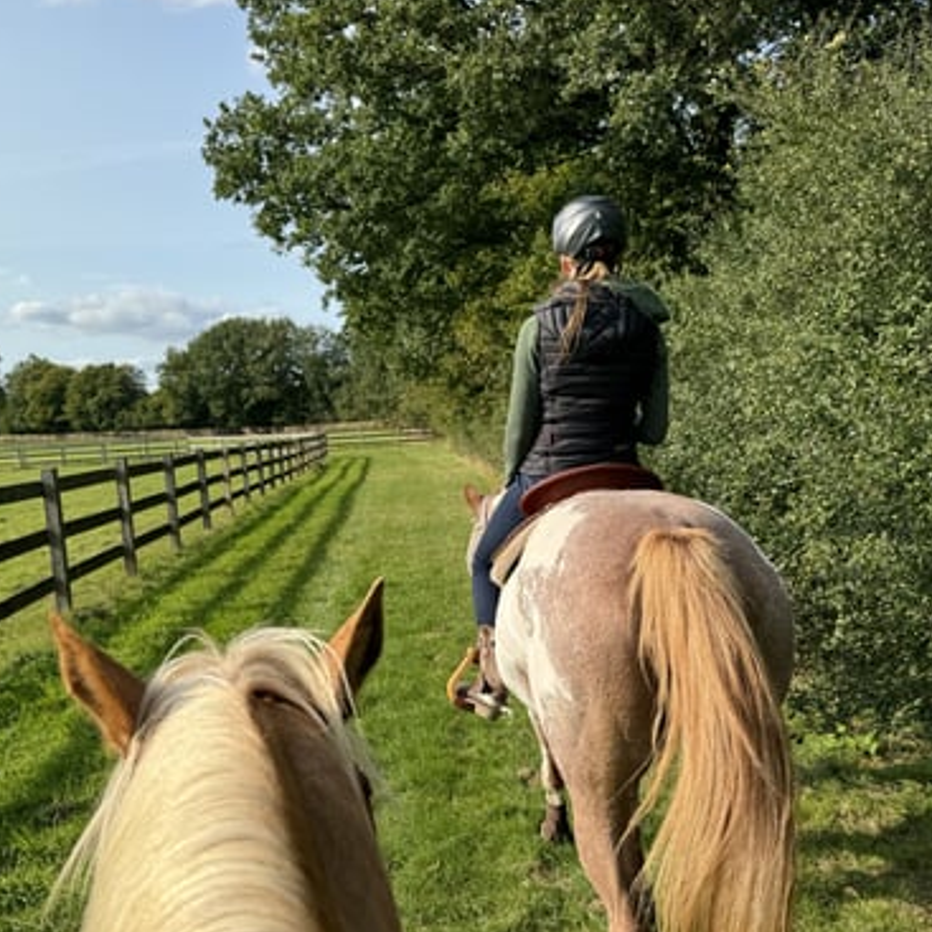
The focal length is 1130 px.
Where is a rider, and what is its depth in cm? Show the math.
Position in the image: (575, 394)
Endpoints: (473, 709), (620, 212)
Apparent size = sqrt((620 - 473)^2 + (709 - 212)^2) = 518 px
Actual size: about 135.0 cm
Distance from the camera = focal length * actual size / apparent size = 1130 * 135.0 / 518 = 294.5 cm
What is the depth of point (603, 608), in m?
2.392
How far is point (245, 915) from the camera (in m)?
1.157
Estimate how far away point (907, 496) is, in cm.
321.1
